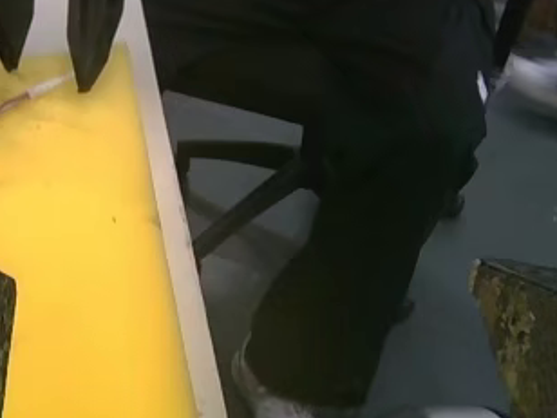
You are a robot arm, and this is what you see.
The estimated depth of the surface at 158,111 from the camera is 33.6 centimeters.
Behind the surface at 480,279, at a greater camera distance, sits the surface at 199,299, by 13.9 centimeters.
The range offset of the surface at 299,404 beyond the surface at 154,297 is 72.4 centimeters.
Looking through the camera, the surface at 460,49 is about 91.9 centimeters away.
The surface at 272,303 appears at a camera distance of 92.4 centimeters.
A string stretched from the surface at 272,303 to the surface at 460,49 would measure 39.1 centimeters.
The 3D distance between the surface at 299,404 and the surface at 199,299 comes to 75.3 centimeters.
The segment joining the surface at 158,111 and the surface at 154,297 has a length of 12.7 centimeters.
